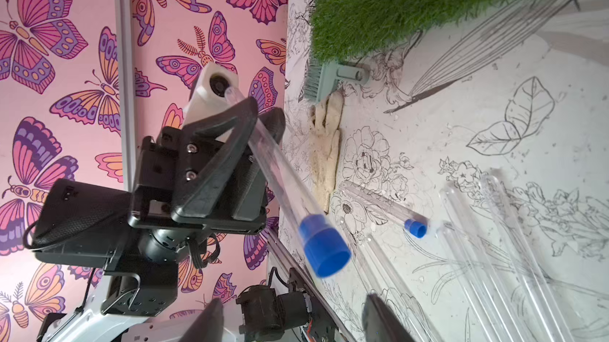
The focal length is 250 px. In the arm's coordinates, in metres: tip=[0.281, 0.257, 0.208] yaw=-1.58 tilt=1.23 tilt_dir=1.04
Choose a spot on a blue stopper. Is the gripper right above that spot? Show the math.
Blue stopper: pixel (324, 248)
Spot straight below the gripper: (563, 255)
Error right in the image ≈ 0.011 m (measured parallel to the ground, though from here the point appears left of the landing spot)
Error up in the image ≈ 0.025 m
Image right, in the arm's axes = (cos(yaw), sin(yaw)) = (cos(-1.58), sin(-1.58)) = (-0.009, -1.000)
Image up, in the arm's axes = (-sin(yaw), cos(yaw)) = (1.000, -0.009)
Move = error right * image right + error up * image up = 0.011 * (-0.009, -1.000) + 0.025 * (1.000, -0.009) = (0.025, -0.011) m
Goal = tip + move = (0.281, 0.257) + (0.025, -0.011) = (0.306, 0.246) m
Distance to move = sqrt(0.025^2 + (-0.011)^2) = 0.027 m
Lined up (within 0.02 m)? 0.027 >= 0.02, so no
